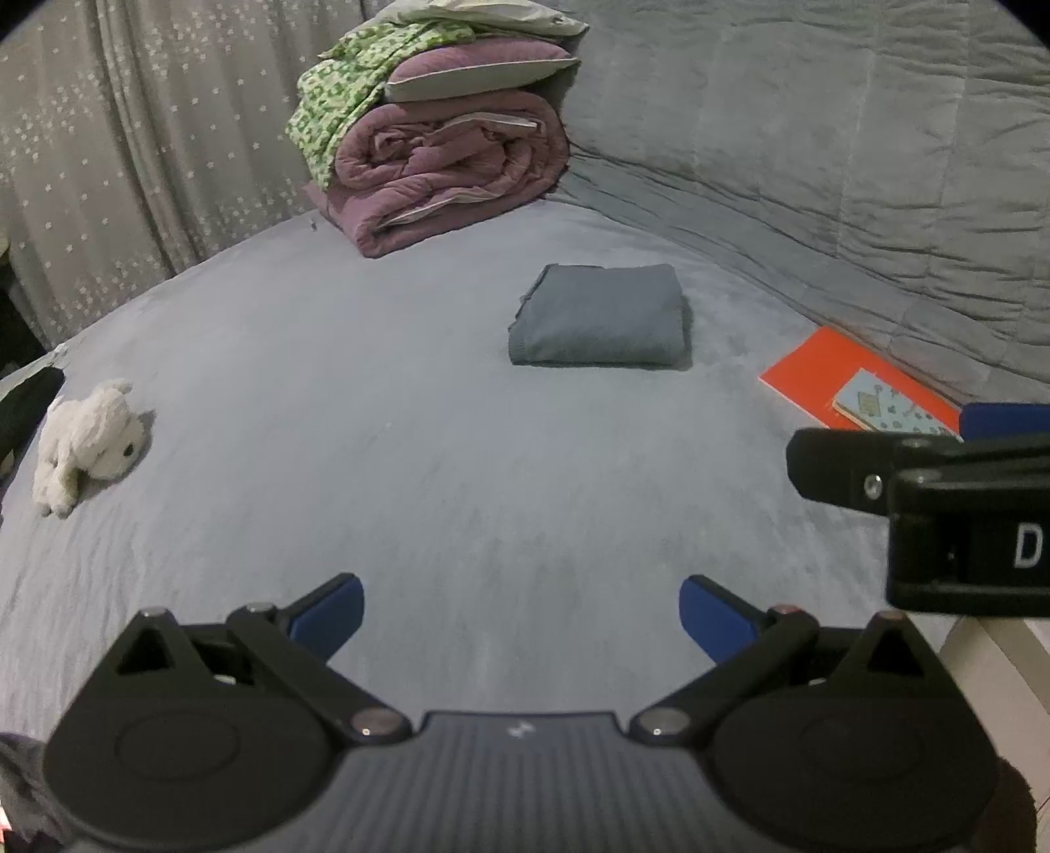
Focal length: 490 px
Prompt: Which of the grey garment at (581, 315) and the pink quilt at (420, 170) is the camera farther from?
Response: The pink quilt.

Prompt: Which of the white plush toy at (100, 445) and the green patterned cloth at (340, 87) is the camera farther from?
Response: The green patterned cloth.

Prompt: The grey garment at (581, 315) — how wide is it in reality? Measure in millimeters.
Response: 196 mm.

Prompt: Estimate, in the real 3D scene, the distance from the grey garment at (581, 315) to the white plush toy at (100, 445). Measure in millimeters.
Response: 661 mm.

